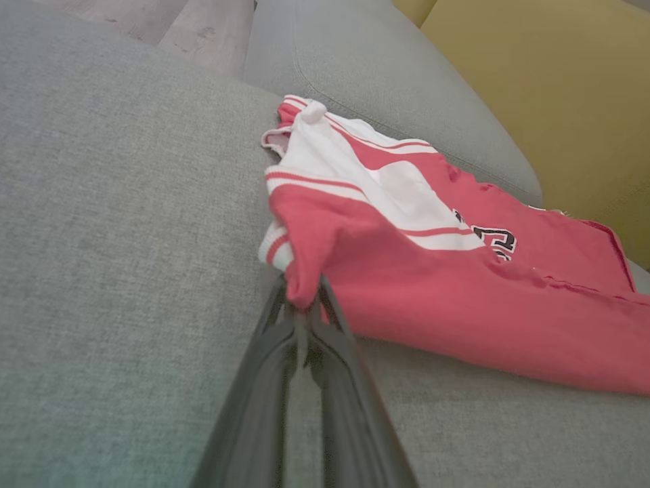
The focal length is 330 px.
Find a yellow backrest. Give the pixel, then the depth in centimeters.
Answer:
(581,102), 69.4 centimeters

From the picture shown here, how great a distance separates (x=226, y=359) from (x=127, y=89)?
17.0 centimetres

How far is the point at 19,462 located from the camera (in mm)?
72

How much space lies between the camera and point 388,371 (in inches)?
5.53

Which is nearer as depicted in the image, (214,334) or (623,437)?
(214,334)

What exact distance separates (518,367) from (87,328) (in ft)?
0.630

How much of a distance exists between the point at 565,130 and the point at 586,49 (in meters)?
0.182

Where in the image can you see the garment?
(478,298)

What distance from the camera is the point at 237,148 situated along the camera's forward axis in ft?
0.636

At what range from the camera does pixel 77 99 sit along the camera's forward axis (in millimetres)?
161

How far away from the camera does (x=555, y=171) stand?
2.297 feet

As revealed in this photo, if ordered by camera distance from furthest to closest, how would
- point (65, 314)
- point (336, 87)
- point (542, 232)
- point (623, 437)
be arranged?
1. point (336, 87)
2. point (542, 232)
3. point (623, 437)
4. point (65, 314)

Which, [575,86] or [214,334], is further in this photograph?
[575,86]

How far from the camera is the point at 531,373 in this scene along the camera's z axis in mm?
176

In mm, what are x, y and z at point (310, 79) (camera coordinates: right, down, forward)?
(-20, -224, 460)

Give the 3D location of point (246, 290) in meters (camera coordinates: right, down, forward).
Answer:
(-0.032, 0.019, 0.133)

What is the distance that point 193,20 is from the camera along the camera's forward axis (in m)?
1.222

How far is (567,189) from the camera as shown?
0.670m

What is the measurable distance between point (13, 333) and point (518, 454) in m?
0.200
